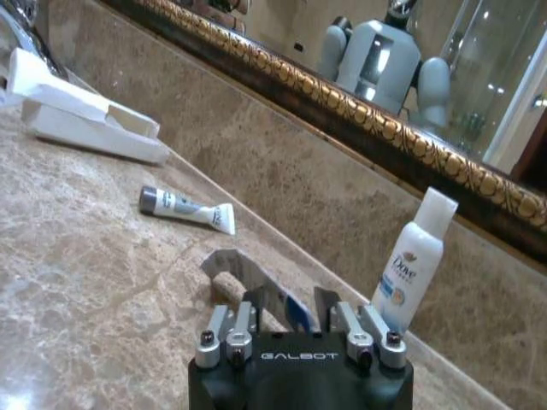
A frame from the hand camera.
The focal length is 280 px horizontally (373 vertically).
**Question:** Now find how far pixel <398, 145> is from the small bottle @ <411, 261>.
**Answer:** 13.3 cm

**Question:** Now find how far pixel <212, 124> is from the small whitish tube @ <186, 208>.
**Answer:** 17.1 cm

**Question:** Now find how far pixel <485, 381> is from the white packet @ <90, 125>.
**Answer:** 52.5 cm

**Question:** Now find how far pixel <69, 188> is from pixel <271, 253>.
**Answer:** 22.0 cm

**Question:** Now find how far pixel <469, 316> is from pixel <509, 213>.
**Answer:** 9.7 cm

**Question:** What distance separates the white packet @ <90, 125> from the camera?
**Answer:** 34.7 cm

